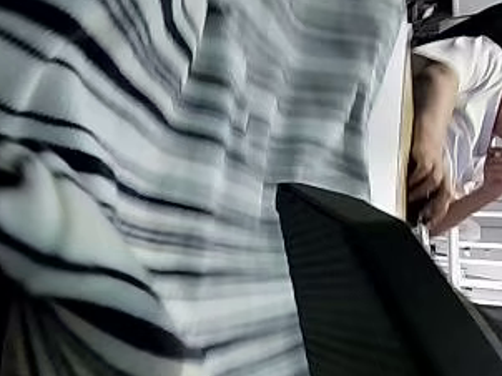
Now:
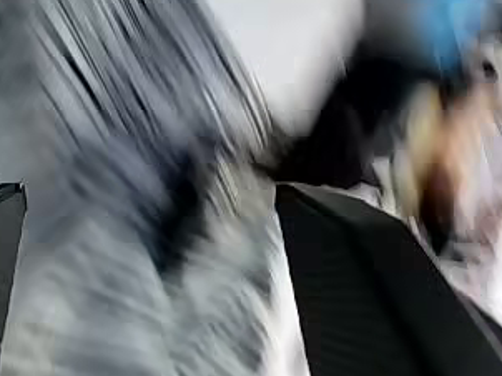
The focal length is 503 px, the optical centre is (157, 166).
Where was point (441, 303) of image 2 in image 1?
on the gripper
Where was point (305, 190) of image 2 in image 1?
on the gripper
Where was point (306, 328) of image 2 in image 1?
on the gripper
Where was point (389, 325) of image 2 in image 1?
on the gripper
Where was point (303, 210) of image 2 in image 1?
on the gripper
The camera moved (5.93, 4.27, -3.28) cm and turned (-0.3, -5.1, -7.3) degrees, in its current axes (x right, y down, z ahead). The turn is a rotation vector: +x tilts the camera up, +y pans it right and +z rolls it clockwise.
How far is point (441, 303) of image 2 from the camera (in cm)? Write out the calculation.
Match in image 1: it moves with the camera, so can't triangulate
Estimated depth ~ 6.0 cm
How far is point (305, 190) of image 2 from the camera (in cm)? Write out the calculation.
Match in image 1: it moves with the camera, so can't triangulate
Estimated depth ~ 9.2 cm
